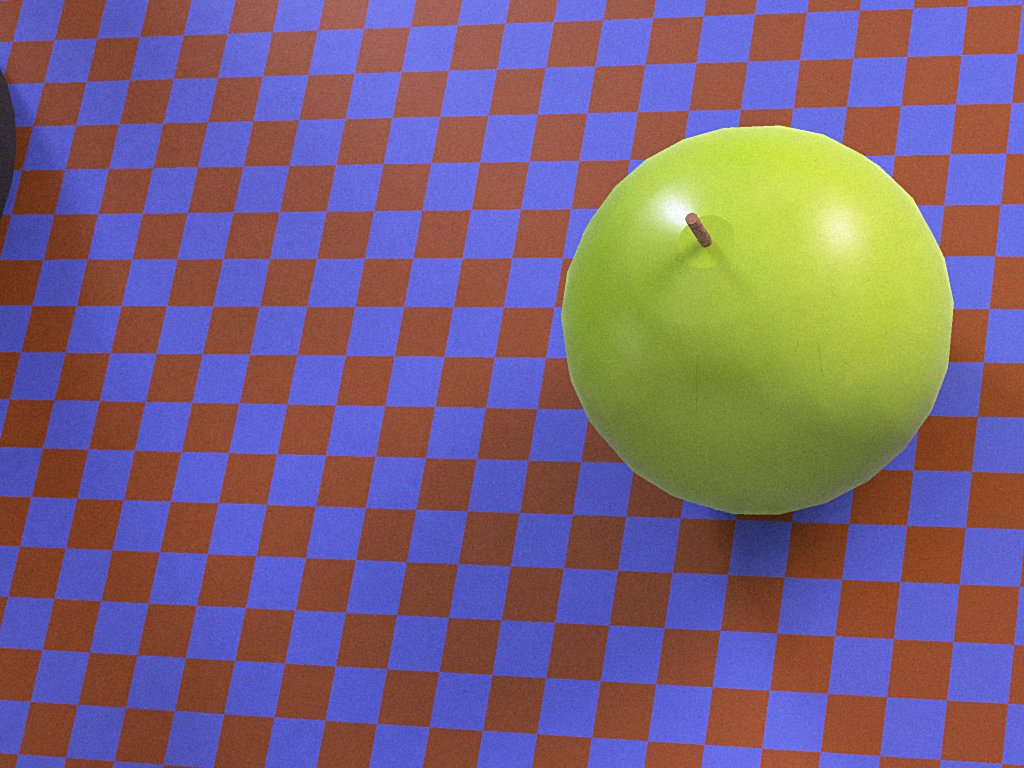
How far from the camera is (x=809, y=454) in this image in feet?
1.84

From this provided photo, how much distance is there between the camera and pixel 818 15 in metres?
0.66

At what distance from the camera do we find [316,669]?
63.4 cm

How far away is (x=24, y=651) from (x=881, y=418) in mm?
219

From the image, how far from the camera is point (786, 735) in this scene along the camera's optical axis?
0.59 meters

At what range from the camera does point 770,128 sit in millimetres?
579

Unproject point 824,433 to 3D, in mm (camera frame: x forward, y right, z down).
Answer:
(557, 61, 10)

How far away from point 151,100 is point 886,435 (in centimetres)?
23.6

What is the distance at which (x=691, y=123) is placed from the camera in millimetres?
657

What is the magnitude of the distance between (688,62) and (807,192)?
113mm

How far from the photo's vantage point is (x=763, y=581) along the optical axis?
60.5 cm

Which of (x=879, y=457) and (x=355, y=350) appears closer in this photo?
(x=879, y=457)

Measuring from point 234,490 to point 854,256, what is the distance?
0.576ft

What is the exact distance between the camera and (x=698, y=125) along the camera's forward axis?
657 millimetres

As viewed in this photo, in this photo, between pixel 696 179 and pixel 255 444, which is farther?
pixel 255 444

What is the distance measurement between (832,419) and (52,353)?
0.731ft

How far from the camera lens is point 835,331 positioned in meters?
0.55

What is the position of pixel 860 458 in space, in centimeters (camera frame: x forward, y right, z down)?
(56.7, 6.9, 1.5)

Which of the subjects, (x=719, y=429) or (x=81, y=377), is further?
(x=81, y=377)

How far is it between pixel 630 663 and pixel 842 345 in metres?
0.10

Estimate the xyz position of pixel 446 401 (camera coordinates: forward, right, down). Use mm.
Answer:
(650, -15, 4)
